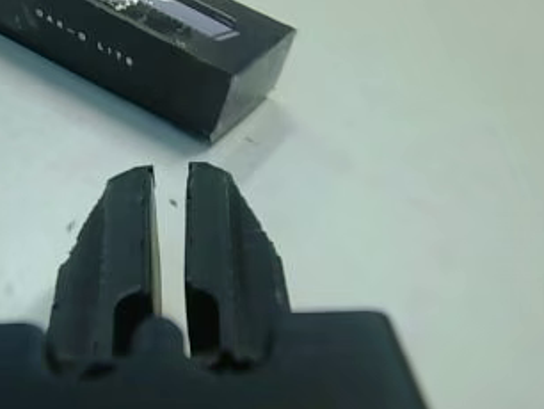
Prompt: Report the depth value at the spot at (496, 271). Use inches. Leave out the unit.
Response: 6.8

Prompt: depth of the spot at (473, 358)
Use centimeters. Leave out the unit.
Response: 14.2

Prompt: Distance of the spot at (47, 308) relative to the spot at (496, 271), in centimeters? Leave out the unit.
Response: 13.2

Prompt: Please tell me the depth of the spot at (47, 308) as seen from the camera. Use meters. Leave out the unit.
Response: 0.108

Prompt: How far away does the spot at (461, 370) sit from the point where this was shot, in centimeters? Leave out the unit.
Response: 13.8

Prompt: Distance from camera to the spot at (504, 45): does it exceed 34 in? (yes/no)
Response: no

